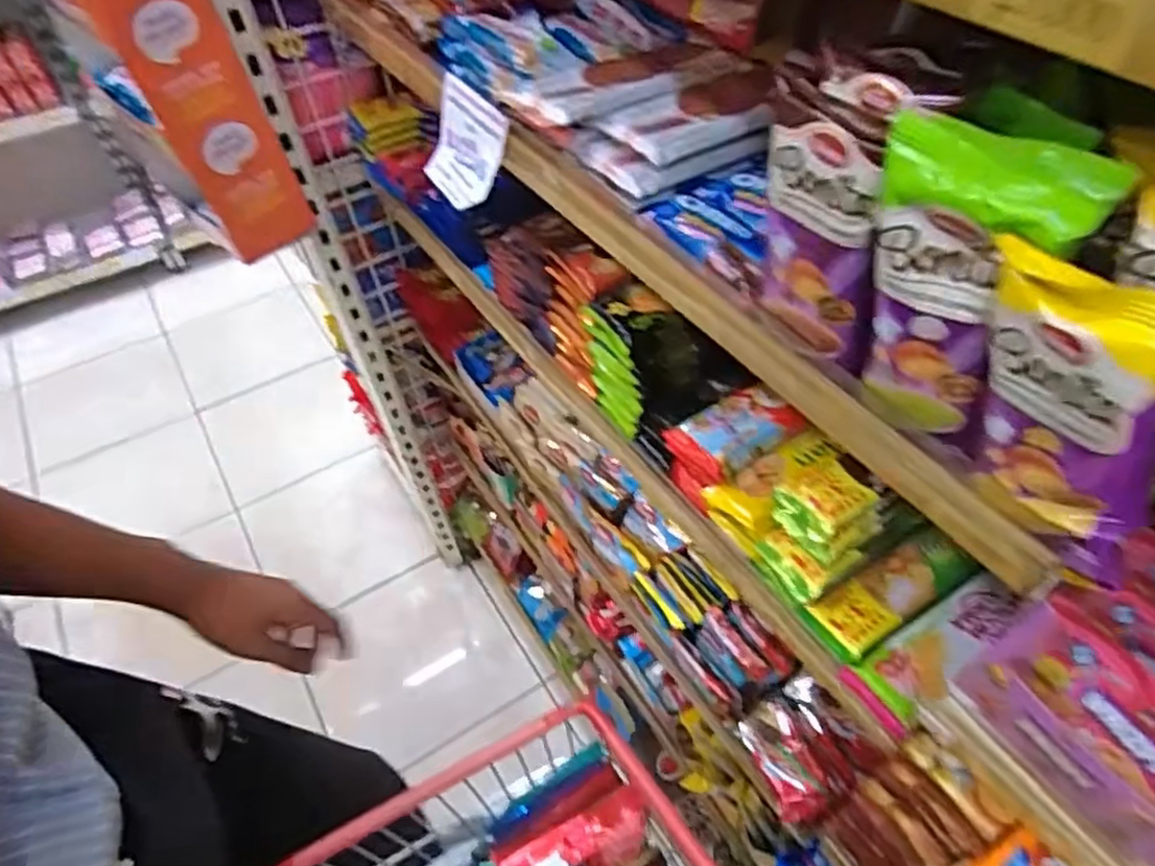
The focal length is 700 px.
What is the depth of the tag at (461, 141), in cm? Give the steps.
Edges: (478, 92), (454, 209)
Actual size ≈ 9.7 cm
Size in the image = √((478 - 454)² + (209 - 92)²) = 119 px
Depth = focal length × actual size / size in the image = 700 × 9.7 / 119 = 57.1 cm
